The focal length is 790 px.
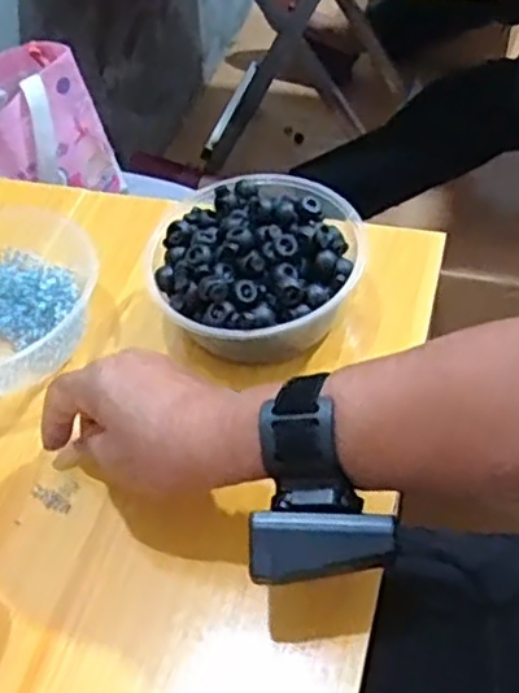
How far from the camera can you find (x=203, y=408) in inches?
15.85

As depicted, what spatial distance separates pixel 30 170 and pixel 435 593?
1.921 ft

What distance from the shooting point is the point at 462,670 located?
40.8cm

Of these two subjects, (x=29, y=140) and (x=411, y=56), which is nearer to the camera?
(x=29, y=140)

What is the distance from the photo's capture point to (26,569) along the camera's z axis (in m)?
0.450

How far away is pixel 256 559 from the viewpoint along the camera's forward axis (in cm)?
38.2

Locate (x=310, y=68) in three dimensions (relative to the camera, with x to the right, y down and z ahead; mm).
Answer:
(78, -424, 1164)

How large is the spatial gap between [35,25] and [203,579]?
836mm

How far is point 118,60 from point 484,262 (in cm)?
67.2

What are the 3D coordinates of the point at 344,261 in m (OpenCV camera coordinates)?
(0.054, -0.055, 0.499)

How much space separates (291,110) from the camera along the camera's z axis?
150.4 cm

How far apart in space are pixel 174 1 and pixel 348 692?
1.216 metres

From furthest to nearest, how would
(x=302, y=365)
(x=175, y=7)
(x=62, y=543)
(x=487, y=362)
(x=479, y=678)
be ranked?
1. (x=175, y=7)
2. (x=302, y=365)
3. (x=62, y=543)
4. (x=479, y=678)
5. (x=487, y=362)

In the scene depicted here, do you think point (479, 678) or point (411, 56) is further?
point (411, 56)

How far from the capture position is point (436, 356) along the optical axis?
0.362 metres

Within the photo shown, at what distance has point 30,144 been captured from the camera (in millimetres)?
784

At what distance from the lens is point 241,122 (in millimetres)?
1447

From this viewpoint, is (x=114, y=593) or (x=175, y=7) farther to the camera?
(x=175, y=7)

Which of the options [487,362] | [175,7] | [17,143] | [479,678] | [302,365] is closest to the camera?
[487,362]

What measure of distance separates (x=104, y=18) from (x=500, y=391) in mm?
1049

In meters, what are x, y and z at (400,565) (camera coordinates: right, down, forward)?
(0.073, 0.112, 0.422)

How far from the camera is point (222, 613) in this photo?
42.5 cm

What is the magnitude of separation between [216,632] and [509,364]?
0.209 m
